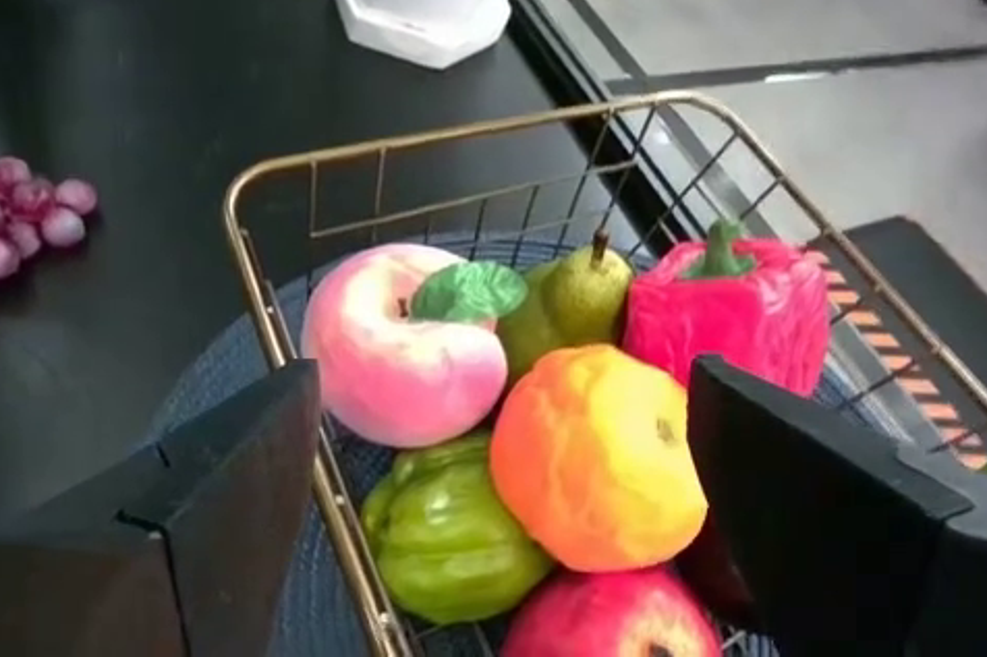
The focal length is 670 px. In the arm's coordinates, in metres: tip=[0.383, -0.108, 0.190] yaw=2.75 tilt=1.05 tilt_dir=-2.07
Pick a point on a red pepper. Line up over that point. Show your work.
Red pepper: at (732, 309)
Going straight down, the gripper lands at: (396, 613)
Offset right in the picture ≈ 0.100 m
Offset up in the picture ≈ 0.081 m
Picture right, in the arm's axes = (cos(yaw), sin(yaw)) = (cos(2.75), sin(2.75)) = (-0.924, 0.382)
Picture up, in the arm's axes = (-sin(yaw), cos(yaw)) = (-0.382, -0.924)
Move = offset right * picture right + offset up * picture up = 0.100 * (-0.924, 0.382) + 0.081 * (-0.382, -0.924) = (-0.123, -0.037) m
New position = tip + move = (0.383, -0.108) + (-0.123, -0.037) = (0.260, -0.145) m
Length of the move = sqrt((-0.123)^2 + (-0.037)^2) = 0.128 m
Lined up already (within 0.02 m)? 0.128 >= 0.02, so no
